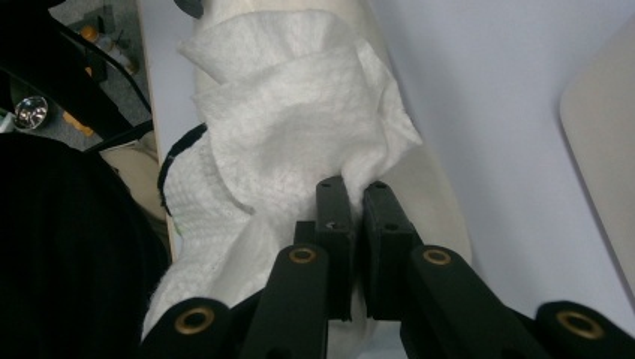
### Depth check: is the white crumpled paper wipe at <288, 142> in front of pixel <485, 190> from the camera's point of view?
yes

### Estimate how far from the lens pixel <159, 145> is. Roughly is fine. Don't use digits.
twenty-nine centimetres

### Could you estimate how far pixel <105, 295> is from the camera? Roughly is fine. Don't use digits.
thirty centimetres

